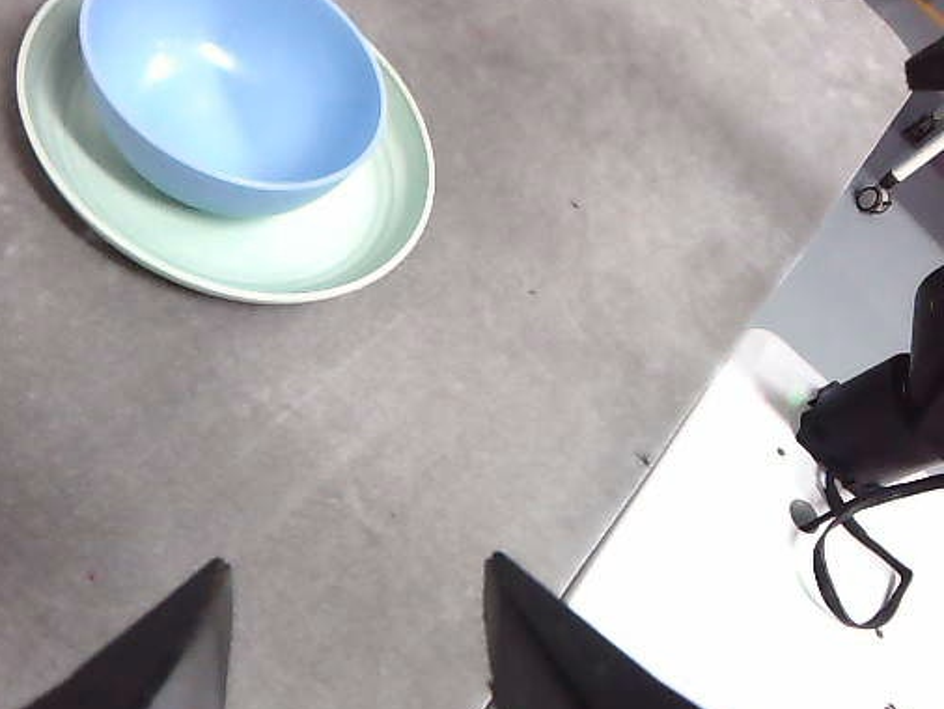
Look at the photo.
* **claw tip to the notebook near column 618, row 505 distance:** Not visible.
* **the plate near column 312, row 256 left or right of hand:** Left.
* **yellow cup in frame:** No.
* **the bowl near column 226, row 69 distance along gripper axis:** 35.5 centimetres.
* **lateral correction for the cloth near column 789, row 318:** No cloth in view.
